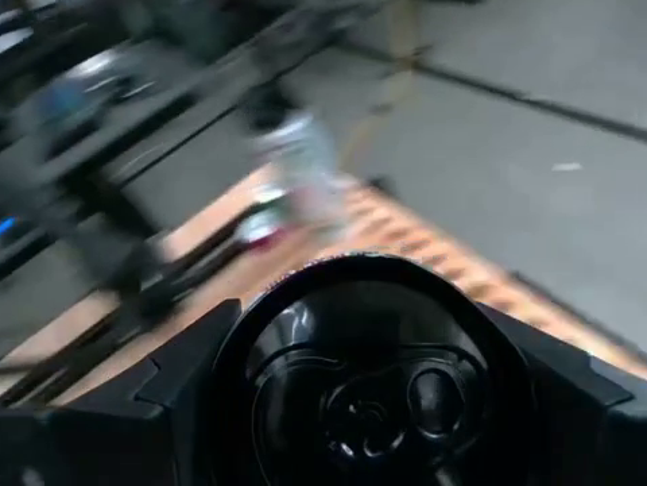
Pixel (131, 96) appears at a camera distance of 109 cm.
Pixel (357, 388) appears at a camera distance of 7 cm.
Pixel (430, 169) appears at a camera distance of 197 cm.
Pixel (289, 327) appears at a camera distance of 8 cm.
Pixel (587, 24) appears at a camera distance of 226 cm.
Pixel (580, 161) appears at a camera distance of 171 cm.
